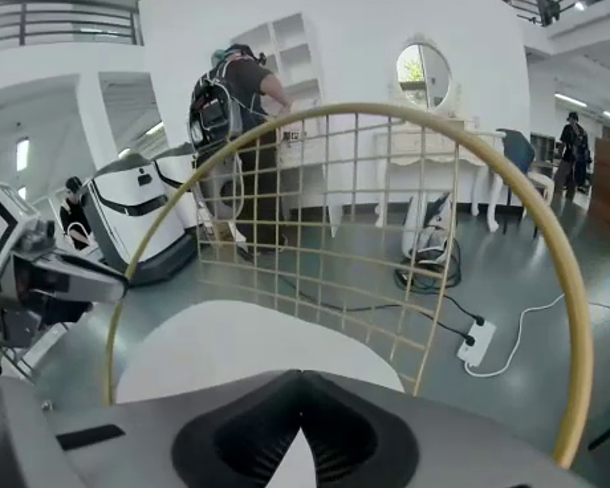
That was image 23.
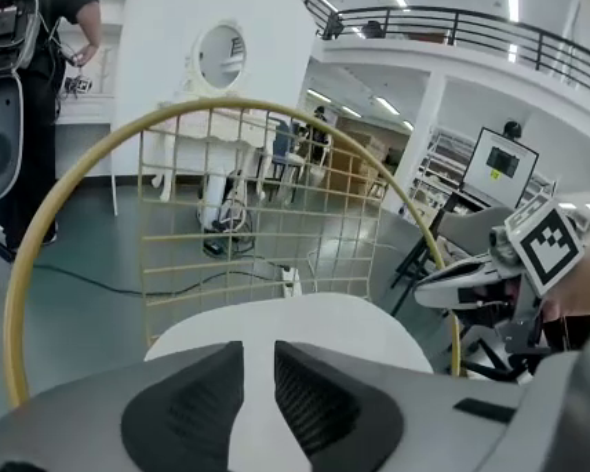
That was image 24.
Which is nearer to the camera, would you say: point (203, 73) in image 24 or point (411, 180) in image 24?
point (203, 73) in image 24
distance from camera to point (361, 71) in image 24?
3.72 meters
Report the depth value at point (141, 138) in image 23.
4.54 meters
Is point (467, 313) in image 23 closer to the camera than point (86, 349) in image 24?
no
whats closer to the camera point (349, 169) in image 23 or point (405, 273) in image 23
point (405, 273) in image 23
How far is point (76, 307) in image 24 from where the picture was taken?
0.49 meters
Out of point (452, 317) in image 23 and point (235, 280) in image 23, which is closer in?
point (452, 317) in image 23
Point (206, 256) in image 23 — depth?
1.75 meters
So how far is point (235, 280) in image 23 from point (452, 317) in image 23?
1.28 meters
